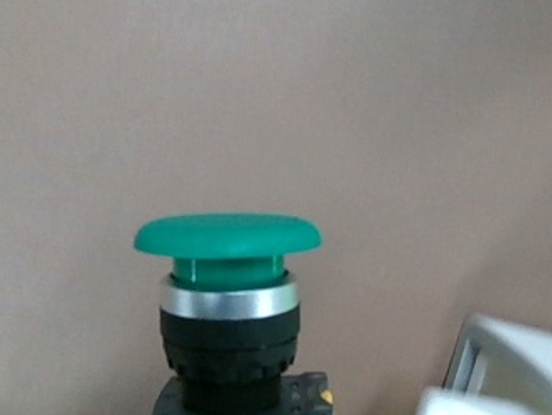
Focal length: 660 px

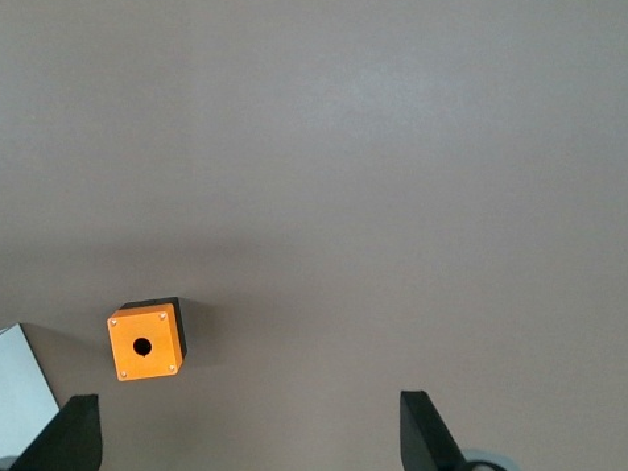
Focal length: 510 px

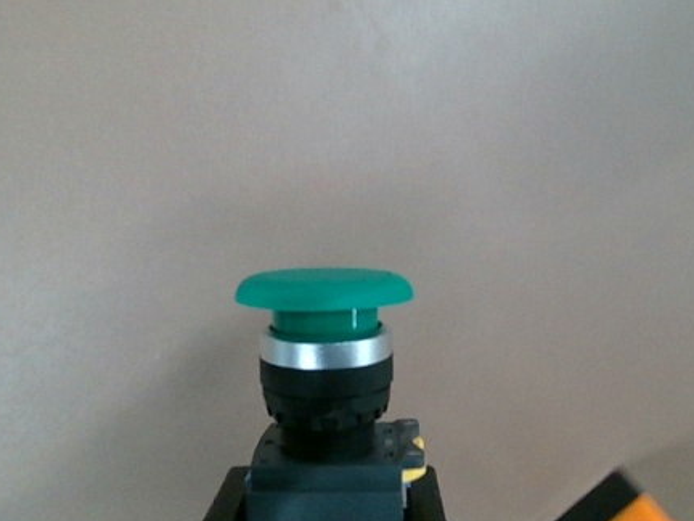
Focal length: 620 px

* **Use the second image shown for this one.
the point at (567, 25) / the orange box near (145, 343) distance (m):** 0.627
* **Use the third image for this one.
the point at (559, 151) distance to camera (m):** 0.330
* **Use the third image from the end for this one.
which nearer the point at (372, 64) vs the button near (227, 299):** button near (227, 299)
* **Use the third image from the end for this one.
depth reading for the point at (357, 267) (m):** 0.351
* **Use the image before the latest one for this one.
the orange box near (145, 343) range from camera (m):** 0.600
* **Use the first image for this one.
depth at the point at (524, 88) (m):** 0.340
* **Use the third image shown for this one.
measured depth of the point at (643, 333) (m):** 0.351
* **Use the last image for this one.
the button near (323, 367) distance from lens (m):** 0.128
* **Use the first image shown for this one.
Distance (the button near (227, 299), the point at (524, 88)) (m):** 0.267
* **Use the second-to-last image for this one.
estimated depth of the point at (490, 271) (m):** 0.656
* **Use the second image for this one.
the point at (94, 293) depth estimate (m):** 0.641
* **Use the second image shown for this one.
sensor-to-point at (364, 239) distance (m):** 0.643
